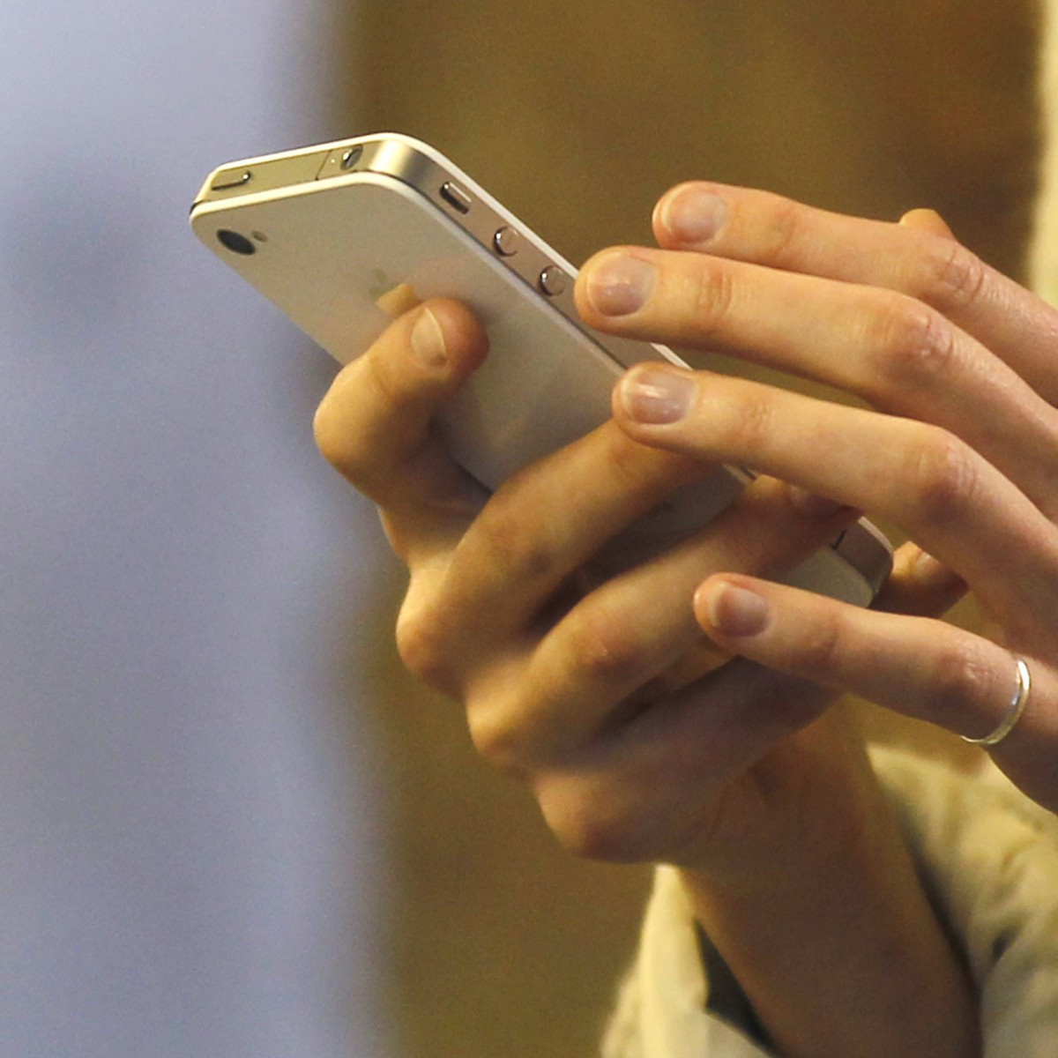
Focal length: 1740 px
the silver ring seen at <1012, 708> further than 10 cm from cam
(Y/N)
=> Y.
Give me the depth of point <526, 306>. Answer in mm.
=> Depth: 235 mm.
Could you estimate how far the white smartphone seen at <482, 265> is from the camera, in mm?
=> About 232 mm from the camera.
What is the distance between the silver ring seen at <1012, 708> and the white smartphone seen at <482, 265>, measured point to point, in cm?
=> About 9 cm.
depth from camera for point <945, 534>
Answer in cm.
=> Somewhere near 22 cm.
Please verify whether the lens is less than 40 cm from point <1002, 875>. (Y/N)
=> Y.
